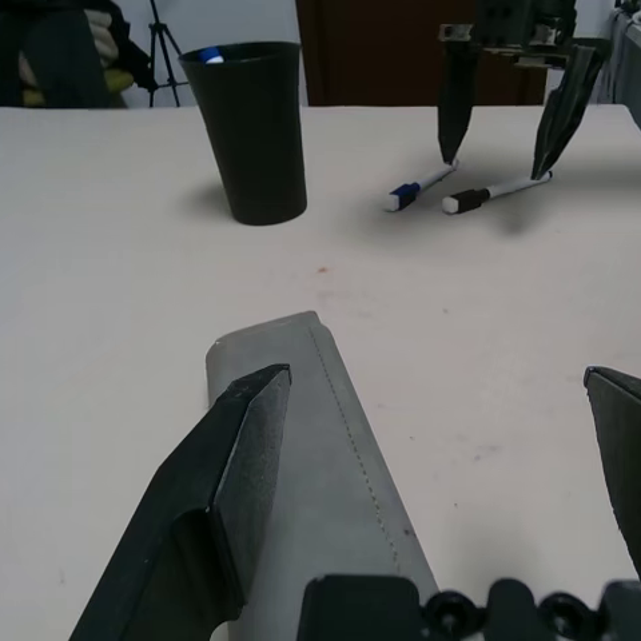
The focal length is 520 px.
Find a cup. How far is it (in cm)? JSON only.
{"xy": [246, 92], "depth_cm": 33.3}
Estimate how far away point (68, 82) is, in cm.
134.9
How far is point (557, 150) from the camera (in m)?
0.320
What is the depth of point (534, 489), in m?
0.195
